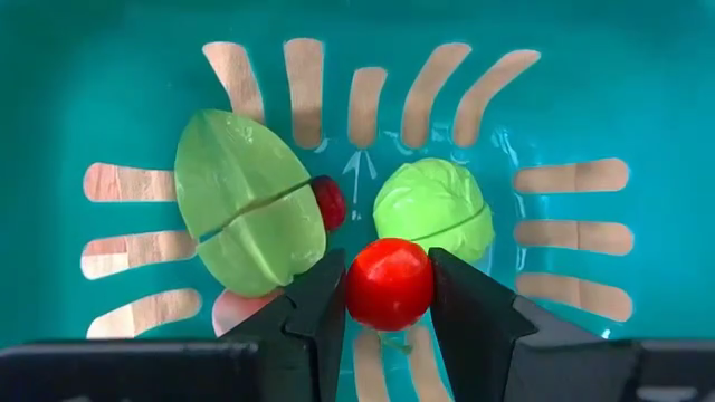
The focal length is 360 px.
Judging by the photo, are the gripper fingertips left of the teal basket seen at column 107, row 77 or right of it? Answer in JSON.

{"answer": "right"}

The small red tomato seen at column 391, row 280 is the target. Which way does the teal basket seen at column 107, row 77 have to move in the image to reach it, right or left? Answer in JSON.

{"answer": "right"}

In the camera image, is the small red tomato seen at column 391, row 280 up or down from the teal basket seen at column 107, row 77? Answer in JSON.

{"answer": "down"}

